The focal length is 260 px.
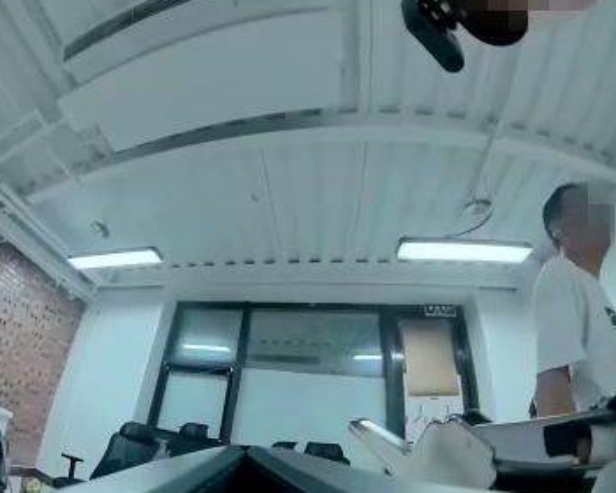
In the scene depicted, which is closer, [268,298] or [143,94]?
[143,94]

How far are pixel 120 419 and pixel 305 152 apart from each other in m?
3.044

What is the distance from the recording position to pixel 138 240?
260.7 centimetres

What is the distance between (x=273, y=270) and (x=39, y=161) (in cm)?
263.0

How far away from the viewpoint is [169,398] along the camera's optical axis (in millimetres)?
2323

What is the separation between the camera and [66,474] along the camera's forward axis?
4.466ft

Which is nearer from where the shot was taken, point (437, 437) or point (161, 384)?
point (437, 437)

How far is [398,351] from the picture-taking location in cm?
273.8

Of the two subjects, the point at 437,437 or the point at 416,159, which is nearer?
the point at 437,437

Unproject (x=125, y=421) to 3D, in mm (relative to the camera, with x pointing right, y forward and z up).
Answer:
(-1793, 1849, -1719)

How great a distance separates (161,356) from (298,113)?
2.788m

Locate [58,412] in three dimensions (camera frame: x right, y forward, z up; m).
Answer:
(-2.864, 1.796, -1.829)

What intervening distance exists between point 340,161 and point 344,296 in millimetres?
1545

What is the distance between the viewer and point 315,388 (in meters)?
2.479

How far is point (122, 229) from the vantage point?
8.065 ft

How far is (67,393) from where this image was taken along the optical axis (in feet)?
6.462

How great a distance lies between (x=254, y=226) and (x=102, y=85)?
1.689 meters

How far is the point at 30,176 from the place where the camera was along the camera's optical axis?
177.2cm

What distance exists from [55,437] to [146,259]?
2.479m

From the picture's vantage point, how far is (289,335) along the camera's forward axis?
287.2 centimetres

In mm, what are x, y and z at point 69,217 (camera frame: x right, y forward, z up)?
(-2495, 2191, 468)
